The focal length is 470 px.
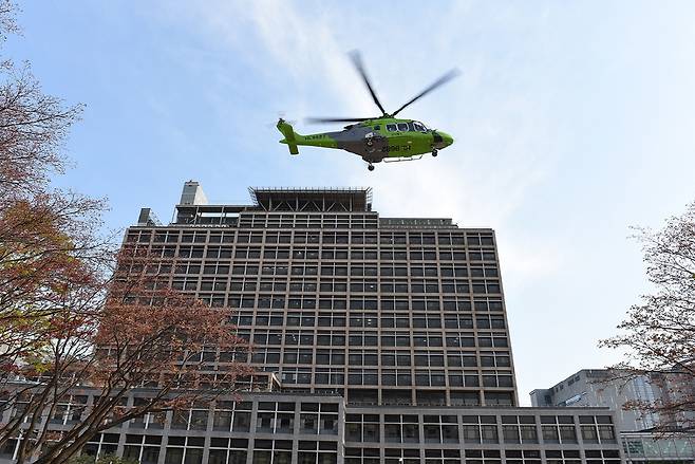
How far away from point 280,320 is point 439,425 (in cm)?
3117

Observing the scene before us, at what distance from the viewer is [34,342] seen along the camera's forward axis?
15.0 metres

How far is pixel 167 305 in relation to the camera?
21.5 meters

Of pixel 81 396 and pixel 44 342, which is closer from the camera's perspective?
pixel 44 342

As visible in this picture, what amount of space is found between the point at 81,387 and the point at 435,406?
140ft

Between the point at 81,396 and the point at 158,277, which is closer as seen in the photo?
the point at 158,277

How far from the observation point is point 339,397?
2169 inches

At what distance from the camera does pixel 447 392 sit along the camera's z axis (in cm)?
7081

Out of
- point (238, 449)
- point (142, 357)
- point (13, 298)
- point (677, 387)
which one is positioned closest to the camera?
point (13, 298)

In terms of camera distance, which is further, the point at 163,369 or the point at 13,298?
the point at 163,369

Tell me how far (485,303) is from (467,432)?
25.2 metres

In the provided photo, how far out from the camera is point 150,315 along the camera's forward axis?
19750 millimetres

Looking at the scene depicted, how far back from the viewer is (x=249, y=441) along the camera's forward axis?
5200 centimetres

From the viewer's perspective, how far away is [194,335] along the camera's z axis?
2123cm

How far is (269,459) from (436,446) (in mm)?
20189

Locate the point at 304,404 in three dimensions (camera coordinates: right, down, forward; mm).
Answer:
(-4922, 19808, 54562)

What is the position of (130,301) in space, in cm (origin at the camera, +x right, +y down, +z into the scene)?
(-1019, 327, 2227)

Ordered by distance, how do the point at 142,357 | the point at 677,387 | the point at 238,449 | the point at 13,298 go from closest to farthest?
1. the point at 13,298
2. the point at 677,387
3. the point at 142,357
4. the point at 238,449

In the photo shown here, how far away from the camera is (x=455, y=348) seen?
74250 millimetres

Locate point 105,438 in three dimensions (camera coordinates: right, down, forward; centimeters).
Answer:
(-2696, 2291, 5275)

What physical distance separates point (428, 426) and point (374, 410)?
6.99 metres

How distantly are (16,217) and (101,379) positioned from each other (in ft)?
35.0

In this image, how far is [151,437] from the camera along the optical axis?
52.5m
